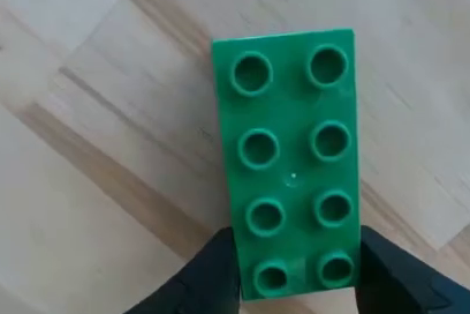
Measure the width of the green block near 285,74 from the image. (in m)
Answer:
approximately 0.029 m
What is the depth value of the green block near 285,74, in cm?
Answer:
approximately 7.8 cm
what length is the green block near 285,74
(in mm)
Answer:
approximately 58 mm
